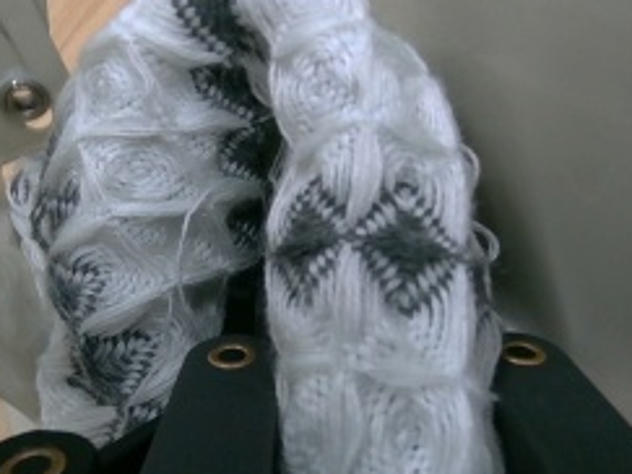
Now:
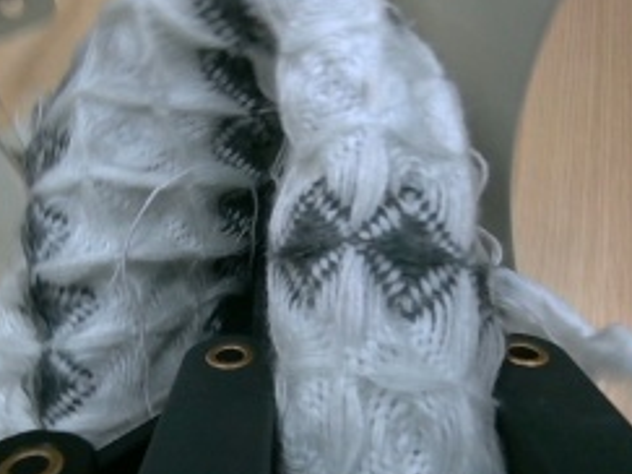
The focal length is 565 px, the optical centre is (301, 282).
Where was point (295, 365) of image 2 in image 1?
moved
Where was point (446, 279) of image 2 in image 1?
moved
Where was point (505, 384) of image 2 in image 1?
on the gripper
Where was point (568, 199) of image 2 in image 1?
out of view
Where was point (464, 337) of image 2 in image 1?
moved
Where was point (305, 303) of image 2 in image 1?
moved
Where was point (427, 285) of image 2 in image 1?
moved
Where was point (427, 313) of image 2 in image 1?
moved
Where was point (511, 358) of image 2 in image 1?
on the gripper
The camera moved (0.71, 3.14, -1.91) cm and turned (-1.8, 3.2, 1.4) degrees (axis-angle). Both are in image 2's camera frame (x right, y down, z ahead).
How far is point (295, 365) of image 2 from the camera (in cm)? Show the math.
Same point in image 1: it moved, so can't triangulate
Estimated depth ≈ 6.9 cm
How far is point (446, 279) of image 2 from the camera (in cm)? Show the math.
Same point in image 1: it moved, so can't triangulate
Estimated depth ≈ 6.8 cm
